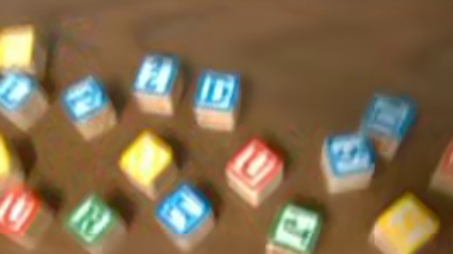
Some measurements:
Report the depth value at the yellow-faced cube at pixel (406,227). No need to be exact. roughly 37 cm
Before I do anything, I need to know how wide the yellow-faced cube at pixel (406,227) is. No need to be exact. roughly 4 cm
